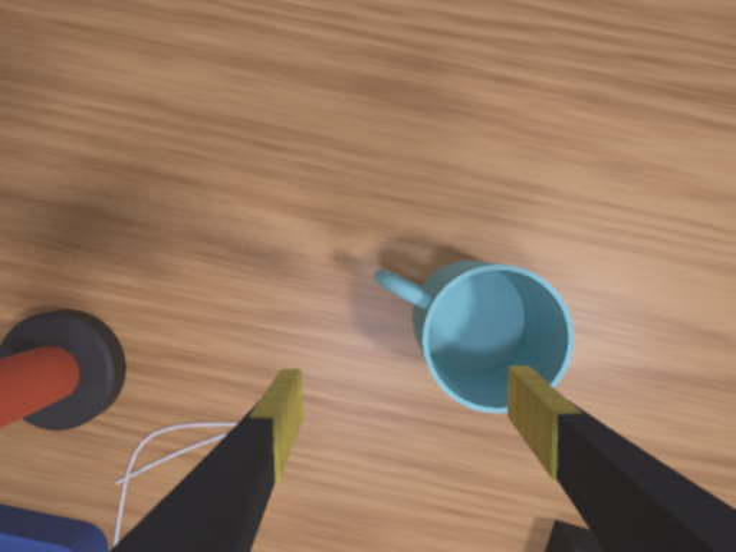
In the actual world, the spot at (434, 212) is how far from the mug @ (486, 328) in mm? 96 mm
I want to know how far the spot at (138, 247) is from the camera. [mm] 347 mm
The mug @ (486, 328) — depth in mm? 341 mm
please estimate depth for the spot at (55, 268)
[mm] 350 mm
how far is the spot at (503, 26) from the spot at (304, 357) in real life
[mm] 288 mm
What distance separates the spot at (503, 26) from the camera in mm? 331 mm
